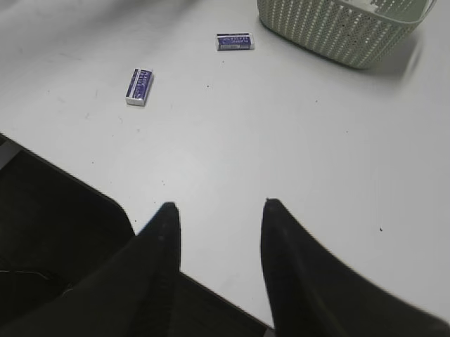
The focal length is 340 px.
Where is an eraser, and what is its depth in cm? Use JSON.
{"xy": [143, 77], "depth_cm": 39.0}
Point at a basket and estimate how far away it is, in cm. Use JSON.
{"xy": [352, 35], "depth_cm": 39.8}
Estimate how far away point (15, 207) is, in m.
0.98
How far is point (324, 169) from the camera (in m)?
0.37
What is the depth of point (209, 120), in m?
0.38
